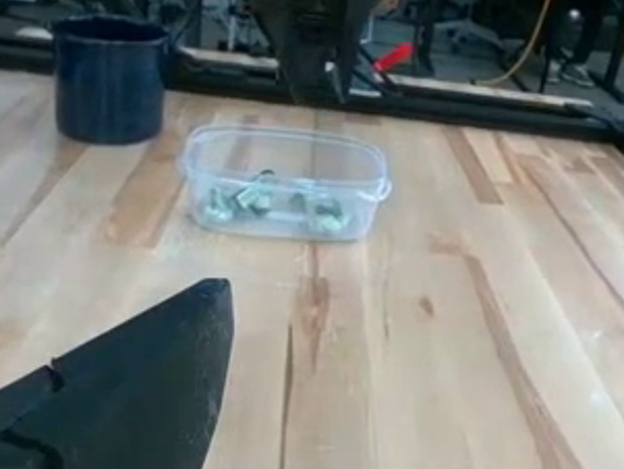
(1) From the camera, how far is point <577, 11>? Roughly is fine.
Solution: ~3320 mm
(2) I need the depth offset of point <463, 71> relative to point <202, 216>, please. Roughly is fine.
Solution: ~2869 mm
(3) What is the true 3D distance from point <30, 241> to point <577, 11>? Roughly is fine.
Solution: ~3466 mm
